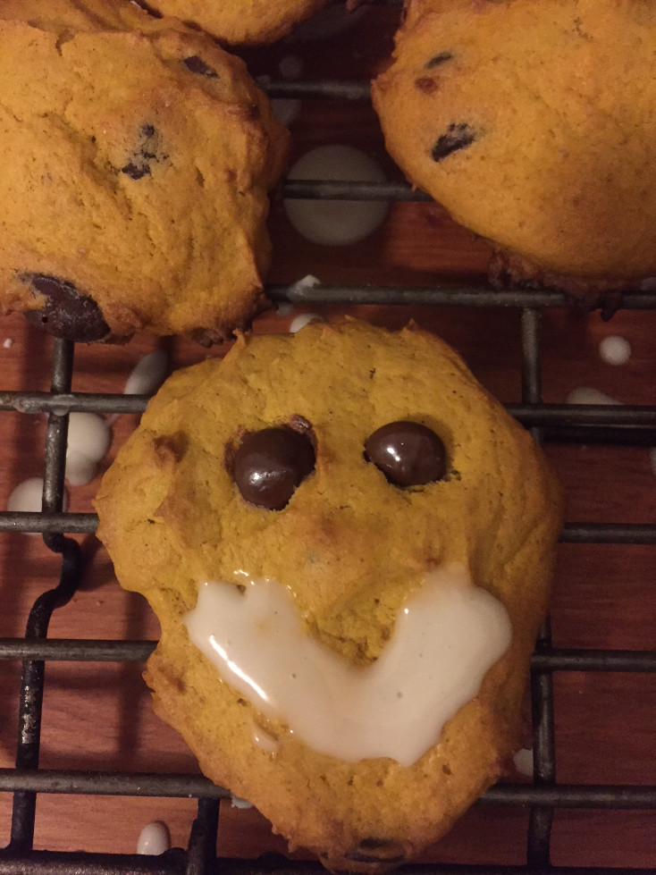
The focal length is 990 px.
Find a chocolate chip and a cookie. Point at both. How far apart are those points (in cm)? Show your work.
Chocolate chip: at (65, 310), depth: about 12.8 cm
Cookie: at (336, 580), depth: about 11.6 cm
Offset in the image plane: about 4.8 cm
Depth offset = 12.8 - 11.6 = 1.2 cm
Distance = sqrt(offset in the image plane^2 + depth offset^2) = sqrt(4.8^2 + 1.2^2) = 4.9 cm
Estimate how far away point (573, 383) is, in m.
0.154
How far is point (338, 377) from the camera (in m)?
0.124
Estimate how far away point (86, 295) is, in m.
0.127
